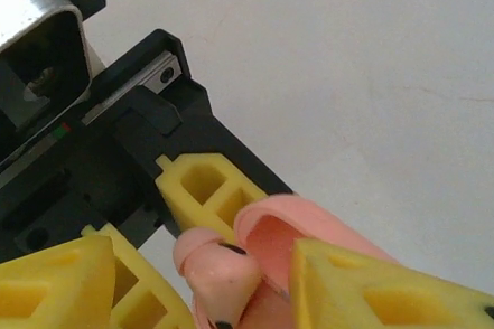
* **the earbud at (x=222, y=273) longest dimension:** 1 inch.
